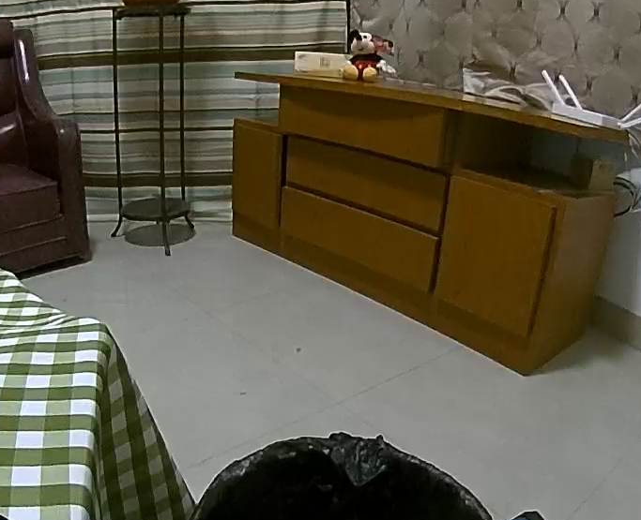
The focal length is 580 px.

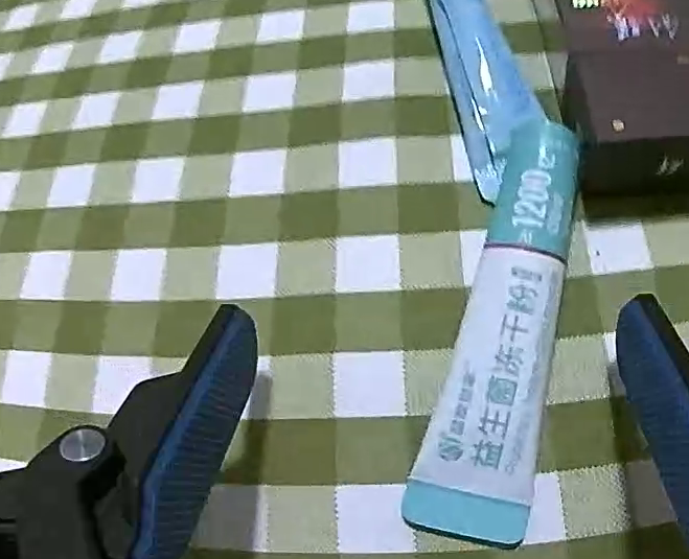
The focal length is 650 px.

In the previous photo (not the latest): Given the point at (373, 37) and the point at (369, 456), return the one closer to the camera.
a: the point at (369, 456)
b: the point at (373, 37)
a: the point at (369, 456)

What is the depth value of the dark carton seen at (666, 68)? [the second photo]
0.4 feet

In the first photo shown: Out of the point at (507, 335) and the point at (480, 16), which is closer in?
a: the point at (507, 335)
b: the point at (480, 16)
a: the point at (507, 335)

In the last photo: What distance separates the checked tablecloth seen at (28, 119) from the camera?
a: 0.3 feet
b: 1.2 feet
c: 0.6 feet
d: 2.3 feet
c: 0.6 feet

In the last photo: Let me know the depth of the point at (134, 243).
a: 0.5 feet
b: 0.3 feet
a: 0.5 feet

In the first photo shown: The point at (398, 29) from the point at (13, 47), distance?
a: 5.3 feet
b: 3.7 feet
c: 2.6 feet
a: 5.3 feet

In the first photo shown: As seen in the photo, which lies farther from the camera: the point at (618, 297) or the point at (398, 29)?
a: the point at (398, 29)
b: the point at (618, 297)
a: the point at (398, 29)

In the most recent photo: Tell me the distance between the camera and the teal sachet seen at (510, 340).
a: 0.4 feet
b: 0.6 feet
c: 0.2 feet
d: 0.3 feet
a: 0.4 feet

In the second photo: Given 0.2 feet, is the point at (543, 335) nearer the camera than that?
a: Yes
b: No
b: No

